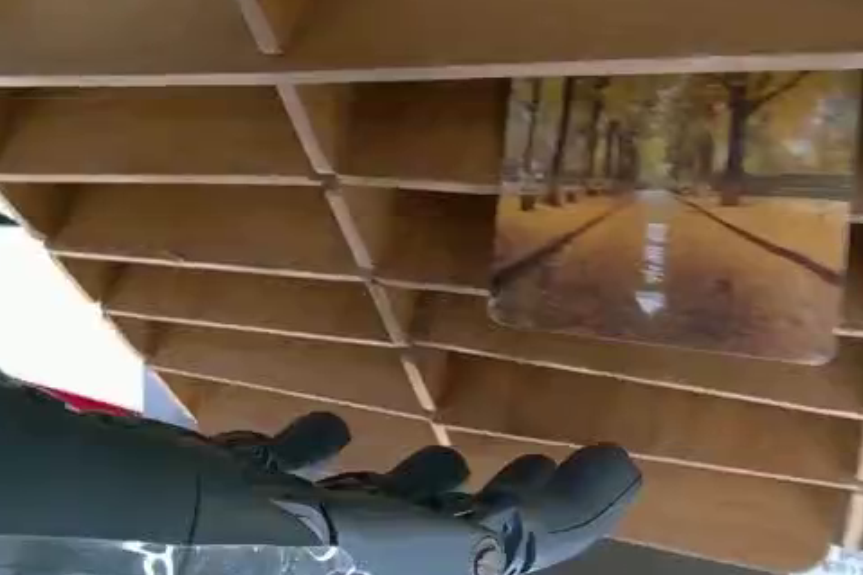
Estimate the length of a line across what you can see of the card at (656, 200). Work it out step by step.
Physical size ≈ 5.3 cm
Opposite edges: (501, 185), (847, 219)
Size in pixels = √((847 − 501)² + (219 − 185)²) = 348 px
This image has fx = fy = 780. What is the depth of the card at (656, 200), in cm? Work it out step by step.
Depth = focal length × physical size ÷ size in pixels = 780 × 5.3 ÷ 348 = 11.9 cm
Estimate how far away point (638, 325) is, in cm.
12.5
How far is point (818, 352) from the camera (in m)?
0.114
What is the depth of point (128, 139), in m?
0.176
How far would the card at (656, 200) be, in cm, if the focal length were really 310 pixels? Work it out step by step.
Depth = focal length × physical size ÷ size in pixels = 310 × 5.3 ÷ 348 = 4.7 cm
